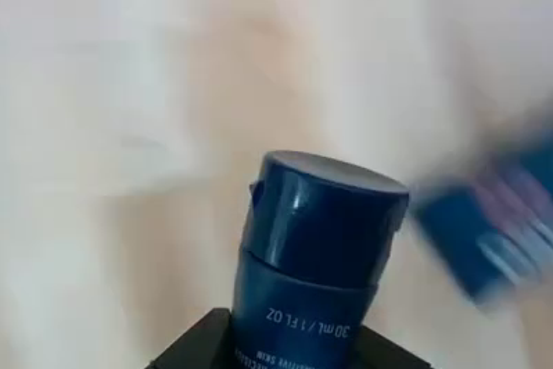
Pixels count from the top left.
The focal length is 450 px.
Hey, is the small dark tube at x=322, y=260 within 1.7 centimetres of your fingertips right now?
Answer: No
